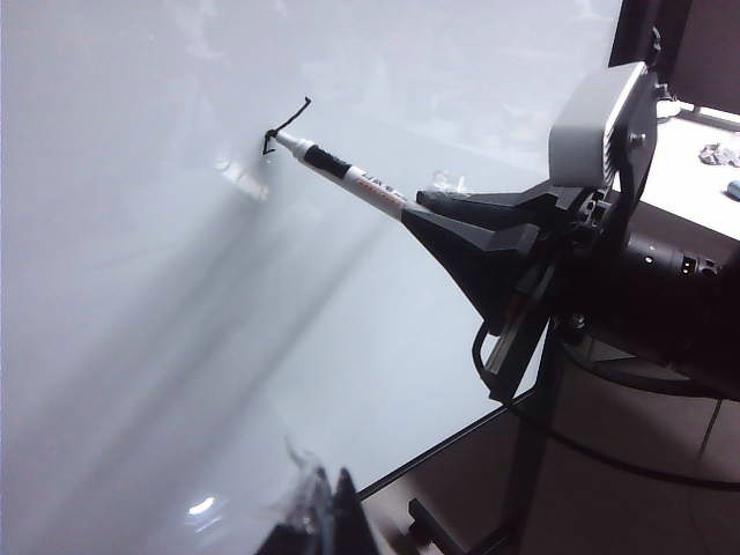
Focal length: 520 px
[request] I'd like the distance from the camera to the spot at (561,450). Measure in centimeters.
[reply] The depth is 151.5 centimeters.
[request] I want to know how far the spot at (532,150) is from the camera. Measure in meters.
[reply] About 0.493 meters.
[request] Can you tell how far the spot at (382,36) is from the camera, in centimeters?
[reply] Looks like 35.0 centimeters.
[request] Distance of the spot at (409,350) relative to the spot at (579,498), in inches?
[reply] Estimated: 43.7 inches.
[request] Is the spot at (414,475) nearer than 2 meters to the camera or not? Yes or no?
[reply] Yes.
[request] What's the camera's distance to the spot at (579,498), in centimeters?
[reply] I'd say 137.9 centimeters.
